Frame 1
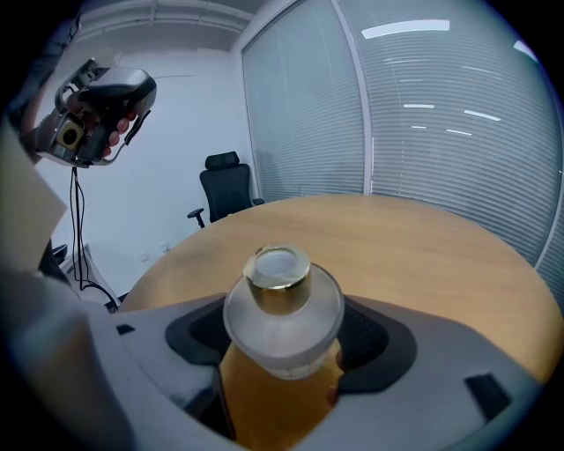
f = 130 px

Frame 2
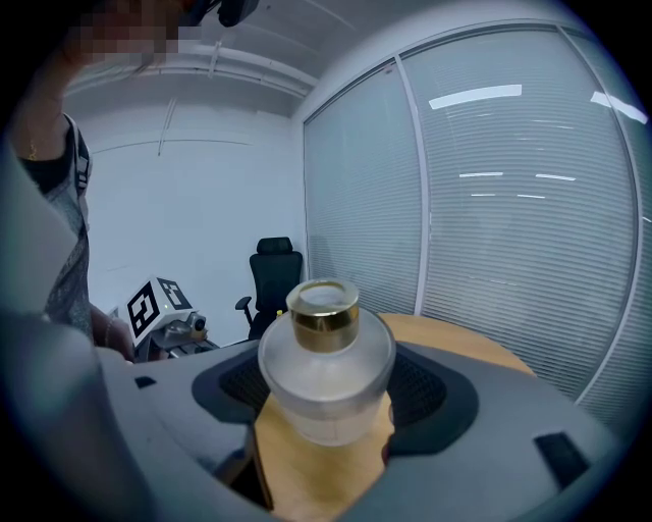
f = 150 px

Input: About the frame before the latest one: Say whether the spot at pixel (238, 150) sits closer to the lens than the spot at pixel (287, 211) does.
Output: no
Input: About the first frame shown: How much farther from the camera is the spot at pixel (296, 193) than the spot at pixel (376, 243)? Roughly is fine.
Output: 83 centimetres
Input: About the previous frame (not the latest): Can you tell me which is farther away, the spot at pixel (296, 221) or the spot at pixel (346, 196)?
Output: the spot at pixel (346, 196)
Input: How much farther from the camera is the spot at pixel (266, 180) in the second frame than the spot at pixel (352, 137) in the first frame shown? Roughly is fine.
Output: 82 centimetres
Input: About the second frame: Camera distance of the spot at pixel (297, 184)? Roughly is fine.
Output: 145 centimetres
